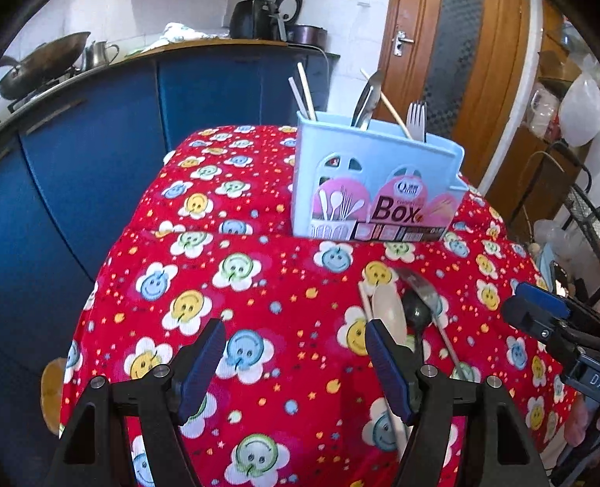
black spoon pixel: (416, 308)
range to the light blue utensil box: 20 cm
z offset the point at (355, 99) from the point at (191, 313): 120 cm
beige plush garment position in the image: not found
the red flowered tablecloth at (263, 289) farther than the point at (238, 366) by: 4 cm
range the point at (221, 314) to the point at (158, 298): 6 cm
